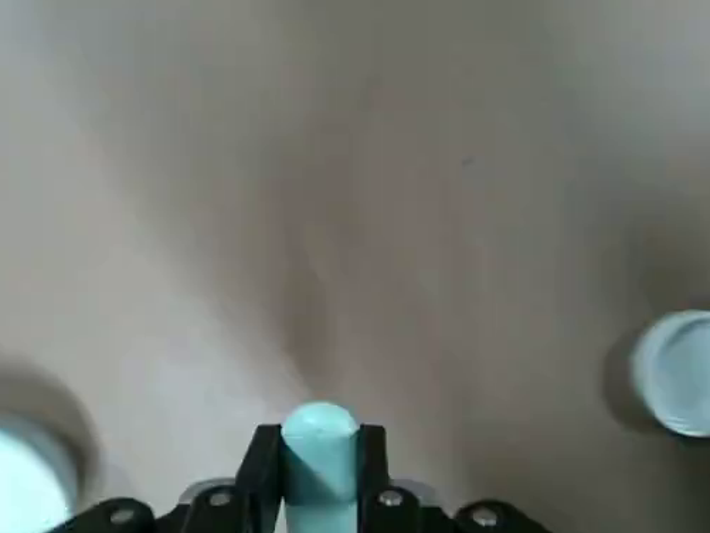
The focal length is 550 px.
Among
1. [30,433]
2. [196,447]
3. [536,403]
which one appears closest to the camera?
[30,433]

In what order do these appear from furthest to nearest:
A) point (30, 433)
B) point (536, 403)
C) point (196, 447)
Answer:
1. point (536, 403)
2. point (196, 447)
3. point (30, 433)

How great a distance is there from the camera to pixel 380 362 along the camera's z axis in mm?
353

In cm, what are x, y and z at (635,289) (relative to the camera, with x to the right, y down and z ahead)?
(18.8, 1.6, 36.9)

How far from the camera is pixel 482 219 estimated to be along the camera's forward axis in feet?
1.152

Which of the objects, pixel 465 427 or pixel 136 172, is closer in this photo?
pixel 136 172

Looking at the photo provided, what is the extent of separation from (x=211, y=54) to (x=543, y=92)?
0.670ft

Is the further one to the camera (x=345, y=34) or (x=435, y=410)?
(x=435, y=410)

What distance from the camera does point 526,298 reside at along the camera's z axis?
1.181 feet

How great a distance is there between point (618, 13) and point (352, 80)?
0.574 ft

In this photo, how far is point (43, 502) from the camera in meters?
0.334

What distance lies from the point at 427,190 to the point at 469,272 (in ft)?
0.195

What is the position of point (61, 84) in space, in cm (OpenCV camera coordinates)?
(-16.8, -10.4, 31.4)

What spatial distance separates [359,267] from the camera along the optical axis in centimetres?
34.5

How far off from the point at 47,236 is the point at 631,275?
14.55 inches

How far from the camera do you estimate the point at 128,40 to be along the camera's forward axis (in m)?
0.315

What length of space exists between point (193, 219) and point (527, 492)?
28.7 centimetres

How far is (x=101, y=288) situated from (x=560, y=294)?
0.951 ft

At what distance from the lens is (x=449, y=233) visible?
0.350 meters

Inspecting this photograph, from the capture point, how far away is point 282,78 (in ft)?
1.075

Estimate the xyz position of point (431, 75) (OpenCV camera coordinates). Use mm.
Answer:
(47, -116, 338)

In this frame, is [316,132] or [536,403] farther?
[536,403]

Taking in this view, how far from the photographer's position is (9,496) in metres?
0.331
